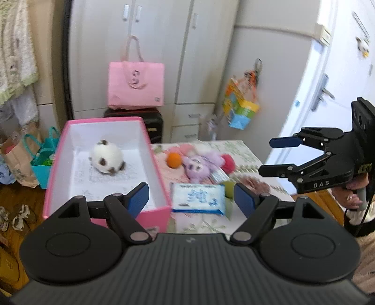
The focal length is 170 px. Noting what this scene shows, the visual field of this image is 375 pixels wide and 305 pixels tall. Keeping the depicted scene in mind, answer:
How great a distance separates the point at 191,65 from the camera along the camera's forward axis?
1.085 m

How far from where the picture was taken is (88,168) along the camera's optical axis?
0.402m

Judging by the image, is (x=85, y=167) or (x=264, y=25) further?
(x=264, y=25)

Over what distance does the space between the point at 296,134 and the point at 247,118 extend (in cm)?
75.1

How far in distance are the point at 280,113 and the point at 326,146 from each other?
699 millimetres

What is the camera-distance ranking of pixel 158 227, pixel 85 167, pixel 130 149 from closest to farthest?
pixel 158 227, pixel 85 167, pixel 130 149

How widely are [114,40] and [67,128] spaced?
699 mm

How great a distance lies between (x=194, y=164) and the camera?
0.455 meters

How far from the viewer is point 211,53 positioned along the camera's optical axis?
3.570 ft

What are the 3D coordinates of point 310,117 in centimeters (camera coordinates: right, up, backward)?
(67.8, 15.6, -80.5)

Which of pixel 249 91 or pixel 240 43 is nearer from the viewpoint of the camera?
pixel 249 91

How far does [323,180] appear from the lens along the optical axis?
0.146 m

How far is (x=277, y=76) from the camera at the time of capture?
79.0cm

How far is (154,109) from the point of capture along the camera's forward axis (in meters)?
1.039

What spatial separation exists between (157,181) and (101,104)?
0.879 metres

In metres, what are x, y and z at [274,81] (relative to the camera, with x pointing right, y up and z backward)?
(0.454, 0.342, -0.815)

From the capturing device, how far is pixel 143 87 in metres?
0.913
